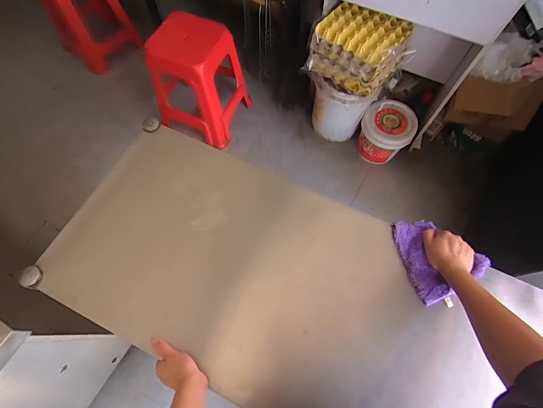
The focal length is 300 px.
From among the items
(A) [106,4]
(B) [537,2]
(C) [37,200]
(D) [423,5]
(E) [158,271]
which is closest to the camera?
(E) [158,271]

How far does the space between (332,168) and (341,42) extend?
27.29 inches

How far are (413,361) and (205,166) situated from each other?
57.8 cm

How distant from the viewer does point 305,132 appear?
165.3 cm

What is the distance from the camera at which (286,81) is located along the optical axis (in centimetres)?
165.1

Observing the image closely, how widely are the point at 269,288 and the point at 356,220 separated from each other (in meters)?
0.236

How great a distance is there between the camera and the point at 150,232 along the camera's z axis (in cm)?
64.7

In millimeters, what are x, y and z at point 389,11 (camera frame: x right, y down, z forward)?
(478, -783, 1206)

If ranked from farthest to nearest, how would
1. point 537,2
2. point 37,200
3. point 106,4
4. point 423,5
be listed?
point 106,4 → point 37,200 → point 537,2 → point 423,5

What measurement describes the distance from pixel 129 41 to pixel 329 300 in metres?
1.935

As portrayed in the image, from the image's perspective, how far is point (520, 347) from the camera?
1.324 ft

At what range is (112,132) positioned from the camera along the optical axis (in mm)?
1600

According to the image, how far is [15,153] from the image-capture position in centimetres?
164.2

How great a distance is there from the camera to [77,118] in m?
1.686

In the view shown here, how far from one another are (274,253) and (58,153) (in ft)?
5.194

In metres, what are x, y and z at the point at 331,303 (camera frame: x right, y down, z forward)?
(0.120, 0.199, 0.596)

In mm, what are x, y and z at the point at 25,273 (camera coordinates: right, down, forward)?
(-482, 136, 582)

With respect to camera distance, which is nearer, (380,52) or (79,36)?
(380,52)

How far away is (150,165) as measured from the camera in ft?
2.319

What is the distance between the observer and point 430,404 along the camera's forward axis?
507 millimetres

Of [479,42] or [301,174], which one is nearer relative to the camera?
[479,42]

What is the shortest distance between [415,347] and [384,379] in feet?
0.272
